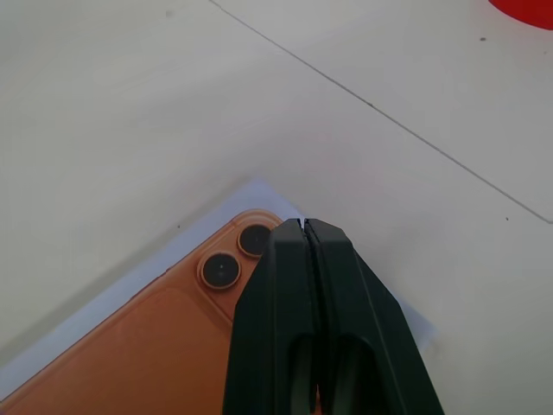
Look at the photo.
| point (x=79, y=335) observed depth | 13 cm |
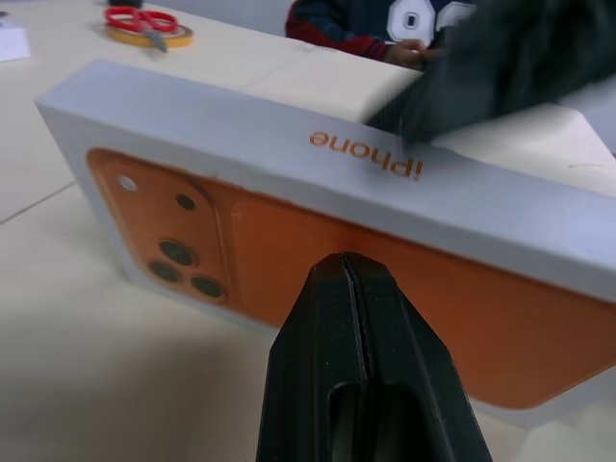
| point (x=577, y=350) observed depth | 10 cm |
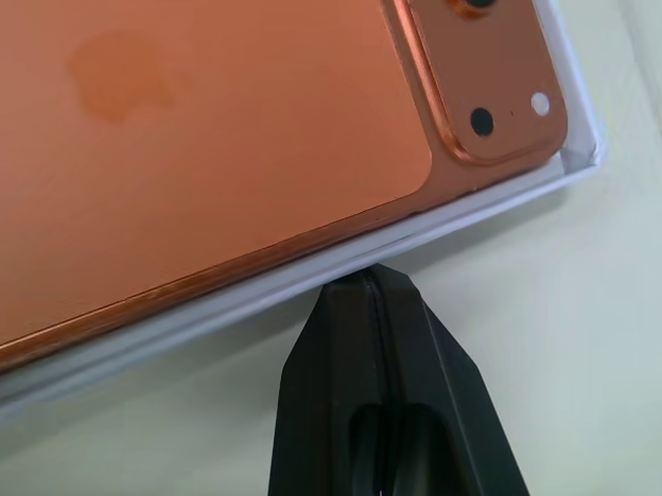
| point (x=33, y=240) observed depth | 7 cm |
